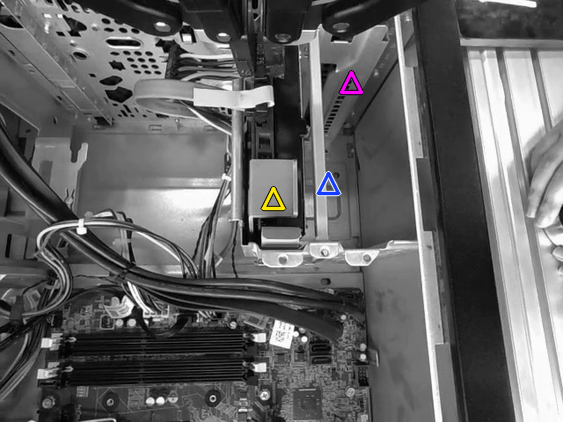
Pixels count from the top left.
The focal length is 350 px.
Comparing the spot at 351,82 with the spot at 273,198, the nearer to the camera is the spot at 273,198.
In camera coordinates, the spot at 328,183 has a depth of 0.318 m.
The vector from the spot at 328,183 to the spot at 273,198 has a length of 0.173 m.
